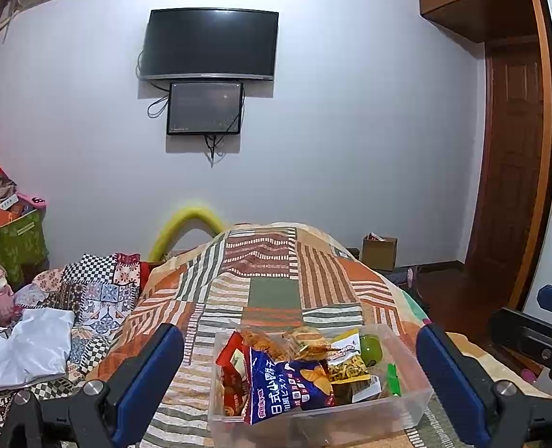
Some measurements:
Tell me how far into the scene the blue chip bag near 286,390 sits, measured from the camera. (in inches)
From where the picture was taken, the blue chip bag near 286,390 is about 9.6 inches away.
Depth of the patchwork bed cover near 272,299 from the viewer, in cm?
The camera is separated from the patchwork bed cover near 272,299 by 60.3 centimetres.
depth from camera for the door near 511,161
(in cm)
The distance from the camera to the door near 511,161 is 160.7 centimetres.
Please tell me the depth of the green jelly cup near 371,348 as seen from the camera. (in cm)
The distance from the camera to the green jelly cup near 371,348 is 36.8 centimetres.
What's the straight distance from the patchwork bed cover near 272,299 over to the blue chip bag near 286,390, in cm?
Between the patchwork bed cover near 272,299 and the blue chip bag near 286,390, the distance is 36.0 centimetres.
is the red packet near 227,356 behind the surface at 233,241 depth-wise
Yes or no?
no
